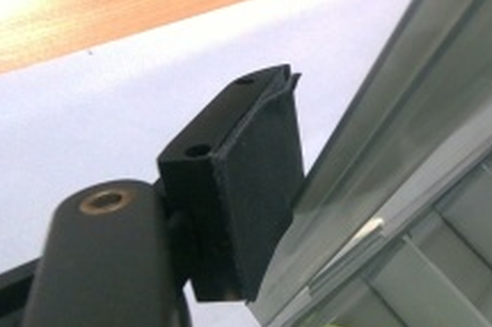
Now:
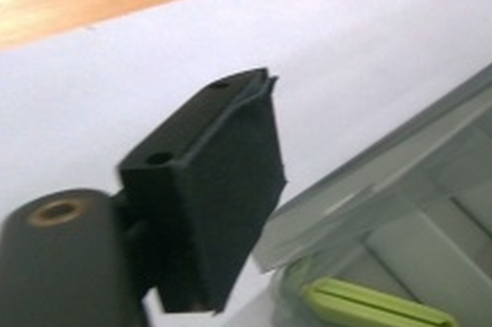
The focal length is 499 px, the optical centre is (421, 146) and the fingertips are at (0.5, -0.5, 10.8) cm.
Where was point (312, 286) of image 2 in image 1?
out of view
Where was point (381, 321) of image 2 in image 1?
out of view
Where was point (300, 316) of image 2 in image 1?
out of view
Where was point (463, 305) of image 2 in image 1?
out of view
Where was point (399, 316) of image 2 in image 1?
out of view
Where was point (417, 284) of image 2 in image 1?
out of view
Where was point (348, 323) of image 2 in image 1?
out of view
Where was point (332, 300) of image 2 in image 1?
out of view
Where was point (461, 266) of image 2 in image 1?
[463, 311]
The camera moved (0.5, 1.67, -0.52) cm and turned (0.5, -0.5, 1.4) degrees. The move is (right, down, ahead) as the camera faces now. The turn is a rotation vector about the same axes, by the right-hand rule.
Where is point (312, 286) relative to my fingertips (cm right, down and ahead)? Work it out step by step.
Same point in image 1: out of view, so can't triangulate
Estimated depth ≈ 16.8 cm
Right of the camera = (x − centre x) × depth / focal length = (312 − 421) × 16.8 / 499 = -3.7 cm
Down from the camera = (y − centre y) × depth / focal length = (286 − 146) × 16.8 / 499 = 4.7 cm
From the fingertips = (right, down, depth) − fingertips = (-3.7, 4.7, 16.8) − (0.5, -0.5, 10.8) = (-4.2, 5.2, 6.0) cm
Between the fingers? no
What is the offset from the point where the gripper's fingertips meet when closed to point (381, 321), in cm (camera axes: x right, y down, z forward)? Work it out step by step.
Same point in image 1: out of view, so can't triangulate
Estimated depth ≈ 16.9 cm
Right of the camera = (x − centre x) × depth / focal length = (381 − 421) × 16.9 / 499 = -1.4 cm
Down from the camera = (y − centre y) × depth / focal length = (321 − 146) × 16.9 / 499 = 5.9 cm
From the fingertips = (right, down, depth) − fingertips = (-1.4, 5.9, 16.9) − (0.5, -0.5, 10.8) = (-1.9, 6.4, 6.1) cm
Between the fingers? no
